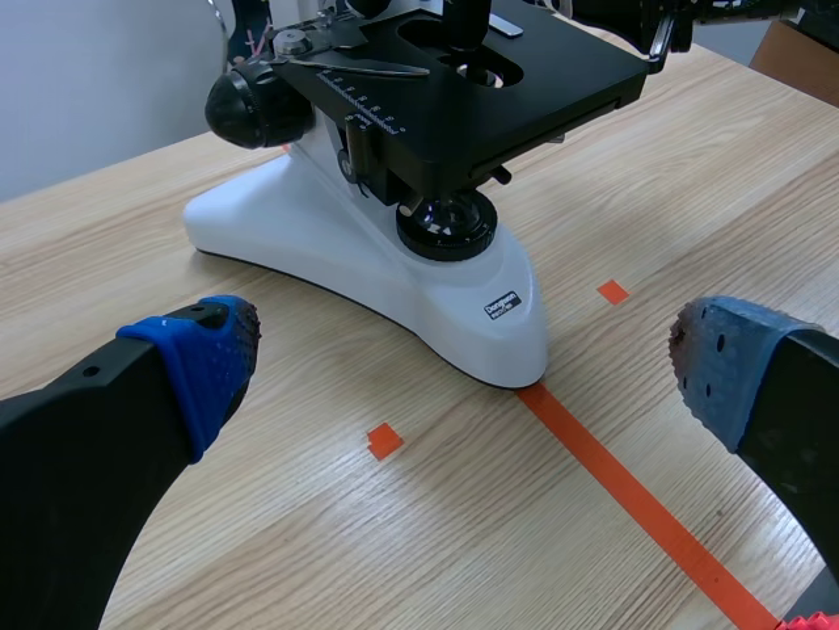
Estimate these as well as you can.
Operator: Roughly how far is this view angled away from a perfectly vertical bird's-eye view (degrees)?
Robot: 39 deg
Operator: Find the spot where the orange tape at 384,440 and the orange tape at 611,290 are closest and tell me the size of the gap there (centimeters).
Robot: 20 centimeters
